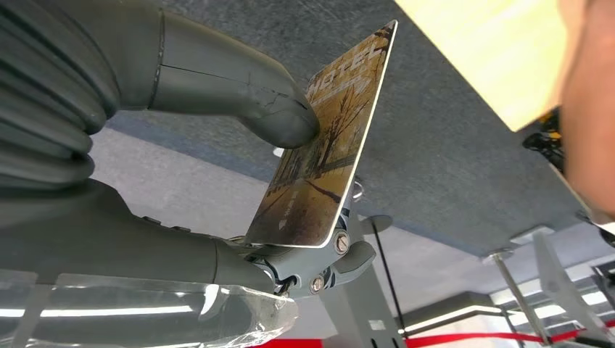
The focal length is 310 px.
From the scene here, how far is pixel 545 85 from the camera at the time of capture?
1.309ft

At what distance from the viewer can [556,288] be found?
272.9cm

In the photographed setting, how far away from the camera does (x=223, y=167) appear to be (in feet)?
5.131

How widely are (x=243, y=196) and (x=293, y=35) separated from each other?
3.248 feet

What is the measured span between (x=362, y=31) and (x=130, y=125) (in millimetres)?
974

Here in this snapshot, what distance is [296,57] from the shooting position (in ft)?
3.686

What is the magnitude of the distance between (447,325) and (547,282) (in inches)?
87.63

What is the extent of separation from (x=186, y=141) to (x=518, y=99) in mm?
1275

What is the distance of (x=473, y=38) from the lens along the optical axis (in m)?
0.328

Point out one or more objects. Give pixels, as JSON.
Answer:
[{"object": "room key card", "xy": [325, 153]}]

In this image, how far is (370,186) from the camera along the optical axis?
6.325 ft

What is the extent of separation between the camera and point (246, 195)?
1.784 metres

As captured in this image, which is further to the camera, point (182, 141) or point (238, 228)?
point (238, 228)

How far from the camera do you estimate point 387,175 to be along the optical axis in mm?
1859

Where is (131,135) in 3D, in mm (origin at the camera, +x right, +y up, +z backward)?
(-739, 178, -1311)

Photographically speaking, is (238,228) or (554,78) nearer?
(554,78)

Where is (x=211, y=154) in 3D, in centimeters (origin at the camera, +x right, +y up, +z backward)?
(-45.2, 11.0, -148.3)

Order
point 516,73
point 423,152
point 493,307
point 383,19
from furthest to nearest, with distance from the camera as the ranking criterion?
point 493,307
point 423,152
point 383,19
point 516,73
